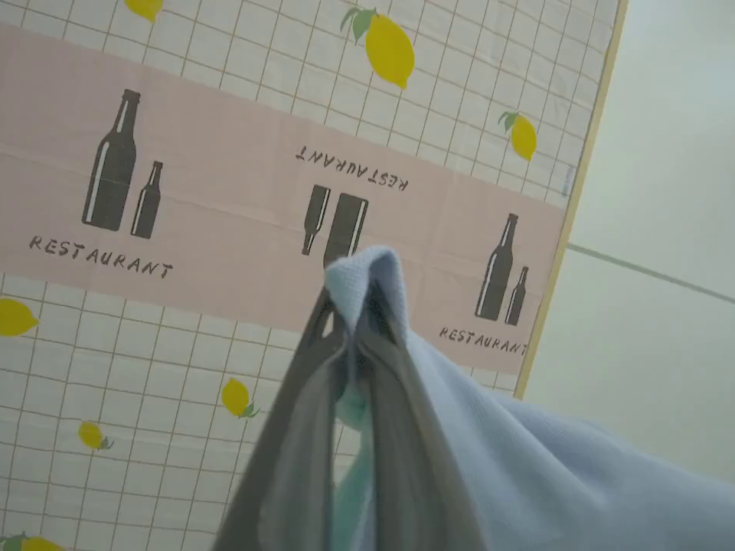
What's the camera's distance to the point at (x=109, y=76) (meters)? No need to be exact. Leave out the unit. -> 0.44
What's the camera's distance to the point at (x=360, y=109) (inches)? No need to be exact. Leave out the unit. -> 21
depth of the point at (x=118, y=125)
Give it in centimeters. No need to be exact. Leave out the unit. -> 45
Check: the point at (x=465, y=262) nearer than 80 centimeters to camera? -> yes
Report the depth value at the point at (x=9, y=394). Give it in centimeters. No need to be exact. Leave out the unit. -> 46
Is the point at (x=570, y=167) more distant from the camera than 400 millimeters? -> yes
